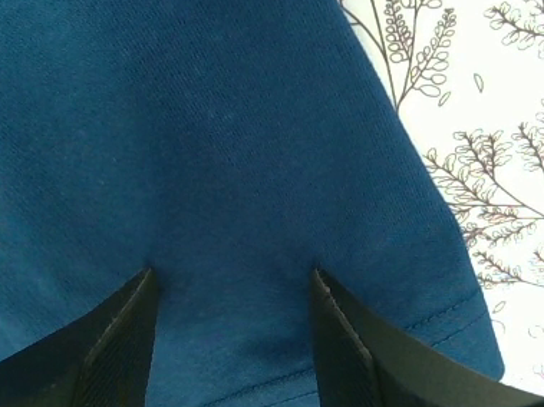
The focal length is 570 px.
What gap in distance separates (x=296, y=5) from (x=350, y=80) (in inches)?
0.79

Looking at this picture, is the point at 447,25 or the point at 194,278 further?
the point at 194,278

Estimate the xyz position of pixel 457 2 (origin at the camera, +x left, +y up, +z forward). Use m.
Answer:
(-0.038, 0.042, 0.119)

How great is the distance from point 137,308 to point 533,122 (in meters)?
0.099

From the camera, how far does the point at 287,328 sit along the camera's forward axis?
0.154m

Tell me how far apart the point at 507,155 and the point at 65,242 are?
0.110 metres

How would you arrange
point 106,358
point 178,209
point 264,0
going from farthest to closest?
point 178,209, point 264,0, point 106,358

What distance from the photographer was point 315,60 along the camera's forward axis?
0.120 meters

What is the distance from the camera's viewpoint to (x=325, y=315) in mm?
122

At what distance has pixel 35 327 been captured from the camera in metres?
0.153

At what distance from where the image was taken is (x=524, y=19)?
12.1 cm

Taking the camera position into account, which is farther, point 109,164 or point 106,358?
point 109,164

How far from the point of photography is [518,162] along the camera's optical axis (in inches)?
5.48

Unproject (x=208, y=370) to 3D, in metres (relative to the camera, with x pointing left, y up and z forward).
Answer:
(0.018, -0.048, 0.160)

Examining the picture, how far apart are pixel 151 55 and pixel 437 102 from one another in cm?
6.4

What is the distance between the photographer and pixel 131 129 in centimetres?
12.5

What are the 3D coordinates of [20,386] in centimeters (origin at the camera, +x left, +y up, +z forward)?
(3.3, -2.4, 7.2)

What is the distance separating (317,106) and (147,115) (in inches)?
1.48

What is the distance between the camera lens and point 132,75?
11.9cm

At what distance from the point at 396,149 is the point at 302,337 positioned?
2.32 inches

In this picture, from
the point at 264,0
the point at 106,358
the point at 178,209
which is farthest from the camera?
the point at 178,209

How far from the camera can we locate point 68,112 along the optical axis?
12.3cm

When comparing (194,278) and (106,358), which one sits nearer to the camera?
(106,358)
